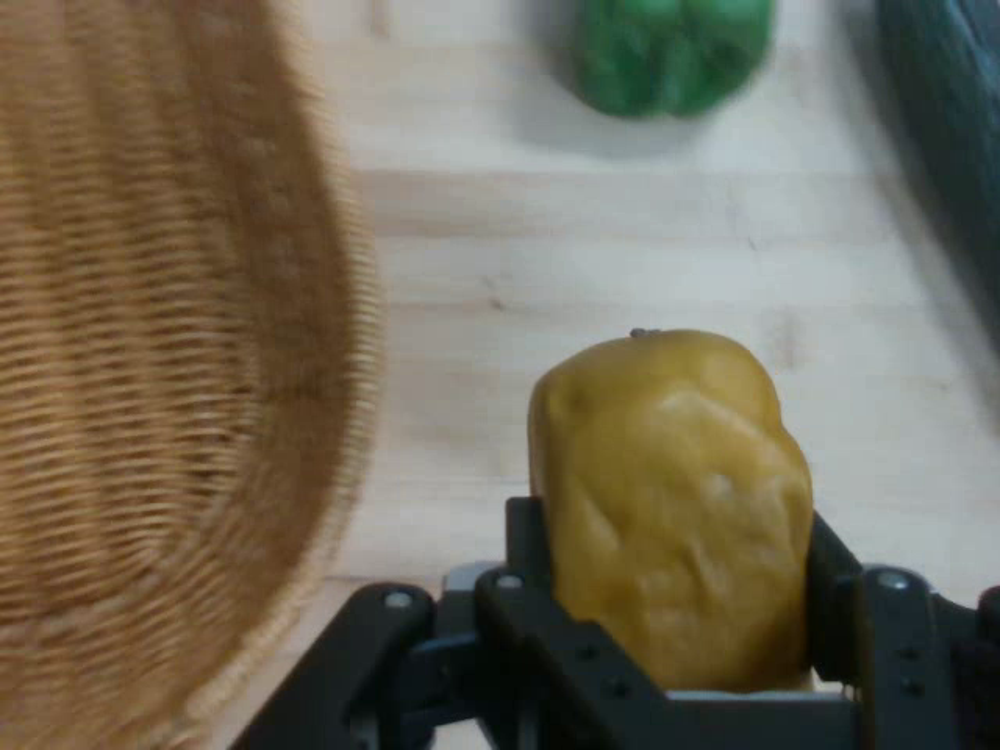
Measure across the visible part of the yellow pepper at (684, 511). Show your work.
Real size ≈ 4.3 cm
Endpoints: (544, 511), (813, 511)
Size in pixels = 813 - 544 = 269 px
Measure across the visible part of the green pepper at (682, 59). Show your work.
Real size ≈ 6.8 cm
Endpoints: (572, 59), (764, 59)
Size in pixels = 764 - 572 = 192 px
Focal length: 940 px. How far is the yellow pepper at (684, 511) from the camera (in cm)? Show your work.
Distance from the camera = focal length * real size / size in pixels = 940 * 4.3 / 269 = 15.0 cm
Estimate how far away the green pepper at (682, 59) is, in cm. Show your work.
Distance from the camera = focal length * real size / size in pixels = 940 * 6.8 / 192 = 33.3 cm
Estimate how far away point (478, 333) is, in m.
0.34
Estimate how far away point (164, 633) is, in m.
0.29
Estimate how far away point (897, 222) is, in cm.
34.4
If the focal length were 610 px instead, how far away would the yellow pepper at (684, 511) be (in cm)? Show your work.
Distance from the camera = focal length * real size / size in pixels = 610 * 4.3 / 269 = 9.8 cm
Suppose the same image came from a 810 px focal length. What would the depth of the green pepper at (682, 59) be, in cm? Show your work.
Distance from the camera = focal length * real size / size in pixels = 810 * 6.8 / 192 = 28.7 cm
